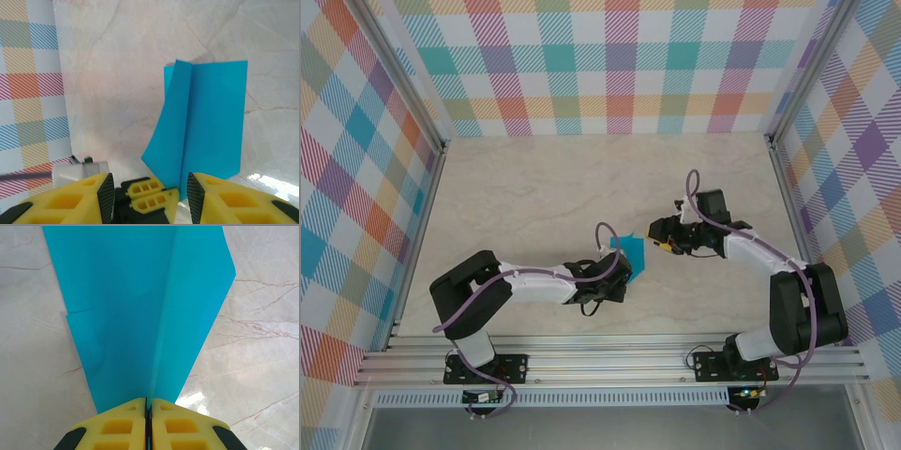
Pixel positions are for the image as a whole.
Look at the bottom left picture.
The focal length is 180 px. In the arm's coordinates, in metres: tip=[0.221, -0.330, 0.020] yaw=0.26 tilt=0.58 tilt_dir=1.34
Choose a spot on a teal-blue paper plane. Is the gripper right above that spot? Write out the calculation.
Teal-blue paper plane: at (140, 296)
Going straight down, the gripper lands at: (146, 406)
Gap right in the image ≈ -0.002 m
Gap up in the image ≈ 0.058 m
Image right, in the arm's axes = (cos(yaw), sin(yaw)) = (cos(0.26), sin(0.26)) = (0.966, 0.257)
Image up, in the arm's axes = (-sin(yaw), cos(yaw)) = (-0.257, 0.966)
Move = gap right · image right + gap up · image up = -0.002 · (0.966, 0.257) + 0.058 · (-0.257, 0.966) = (-0.017, 0.056) m
New position = tip + move = (0.221, -0.330) + (-0.017, 0.056) = (0.204, -0.274) m
Length of the move = √((-0.017)² + 0.056²) = 0.059 m
Lined up (within 0.02 m)? 0.059 ≥ 0.02, so no
